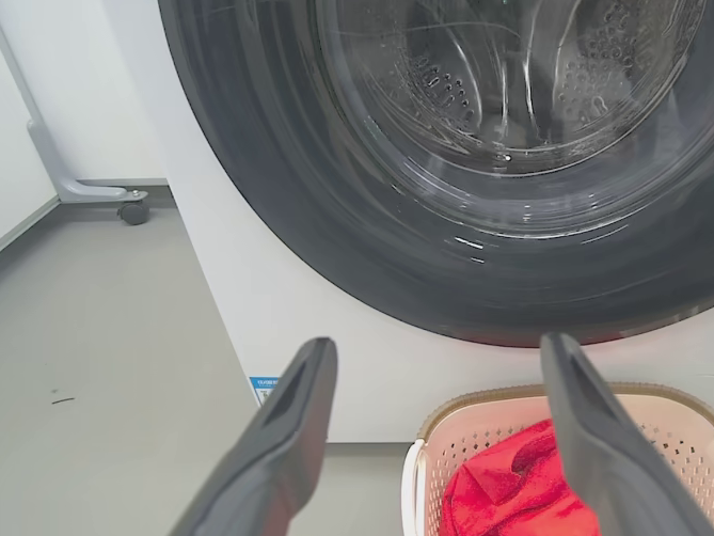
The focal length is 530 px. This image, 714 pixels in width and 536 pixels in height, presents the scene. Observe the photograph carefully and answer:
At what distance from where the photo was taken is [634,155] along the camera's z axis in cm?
37.3

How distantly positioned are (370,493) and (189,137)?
1.295 ft

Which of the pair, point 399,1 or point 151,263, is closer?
point 399,1

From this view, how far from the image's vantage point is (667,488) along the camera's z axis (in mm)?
62

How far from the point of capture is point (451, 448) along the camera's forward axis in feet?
1.544

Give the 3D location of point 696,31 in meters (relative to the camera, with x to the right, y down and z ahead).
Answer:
(0.226, -0.158, 0.316)

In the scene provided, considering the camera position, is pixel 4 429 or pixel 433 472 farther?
pixel 4 429

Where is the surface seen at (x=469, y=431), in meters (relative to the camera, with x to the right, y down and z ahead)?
(0.104, 0.153, 0.476)

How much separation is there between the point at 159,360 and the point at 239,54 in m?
0.563

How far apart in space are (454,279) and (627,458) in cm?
34.3

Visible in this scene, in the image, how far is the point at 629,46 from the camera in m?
0.342

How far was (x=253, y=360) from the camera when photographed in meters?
0.542

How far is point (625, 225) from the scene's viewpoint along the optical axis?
36.3cm

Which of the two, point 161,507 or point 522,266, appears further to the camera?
point 161,507

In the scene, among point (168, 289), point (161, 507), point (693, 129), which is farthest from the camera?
point (168, 289)

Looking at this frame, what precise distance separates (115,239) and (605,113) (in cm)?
98.7

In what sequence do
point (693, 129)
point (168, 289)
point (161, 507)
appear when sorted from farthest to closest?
point (168, 289)
point (161, 507)
point (693, 129)

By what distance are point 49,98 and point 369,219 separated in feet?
2.883

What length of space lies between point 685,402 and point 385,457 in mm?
319

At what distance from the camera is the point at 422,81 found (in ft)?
1.295

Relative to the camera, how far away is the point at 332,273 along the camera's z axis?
42.4 centimetres

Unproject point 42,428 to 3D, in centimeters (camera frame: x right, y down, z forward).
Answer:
(-39.7, 20.6, 72.1)

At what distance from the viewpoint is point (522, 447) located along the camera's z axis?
42.0 centimetres
